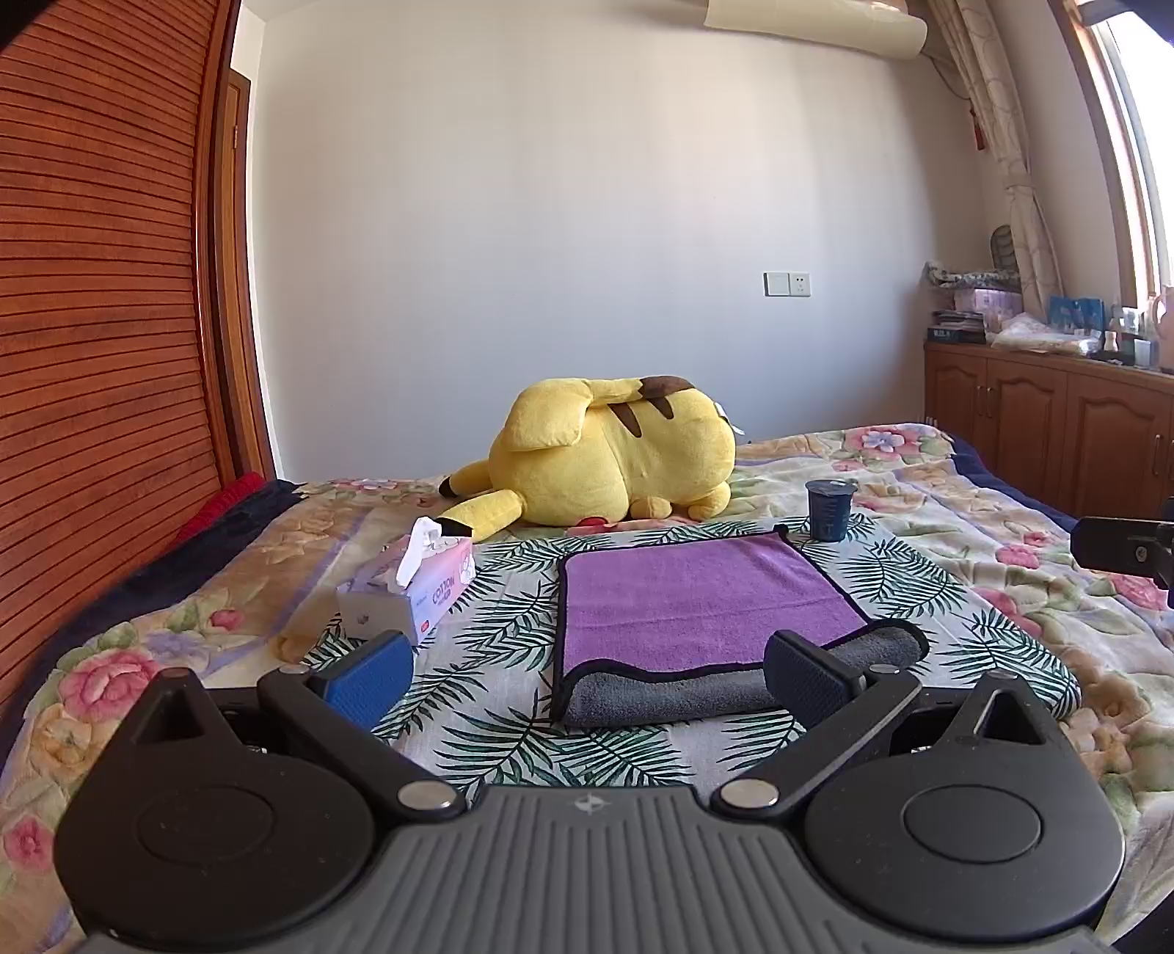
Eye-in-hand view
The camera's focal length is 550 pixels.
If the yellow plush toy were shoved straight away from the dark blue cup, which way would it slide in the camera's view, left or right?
left
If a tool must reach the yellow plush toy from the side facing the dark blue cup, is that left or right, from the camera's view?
right
